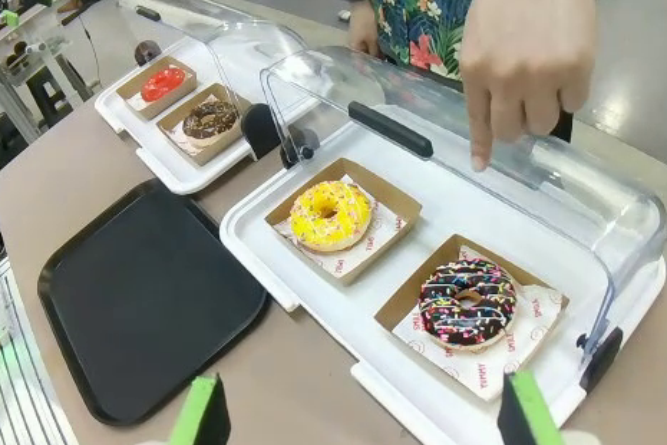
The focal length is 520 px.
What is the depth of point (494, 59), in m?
0.274
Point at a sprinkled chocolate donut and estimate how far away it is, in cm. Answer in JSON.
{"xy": [468, 294], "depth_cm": 46.9}
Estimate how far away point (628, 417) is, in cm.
36.5
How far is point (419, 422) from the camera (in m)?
0.413
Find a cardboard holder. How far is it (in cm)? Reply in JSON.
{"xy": [405, 207], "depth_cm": 55.2}
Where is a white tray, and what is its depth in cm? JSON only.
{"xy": [452, 422], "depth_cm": 41.5}
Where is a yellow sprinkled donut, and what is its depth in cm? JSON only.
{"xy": [332, 216], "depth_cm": 58.1}
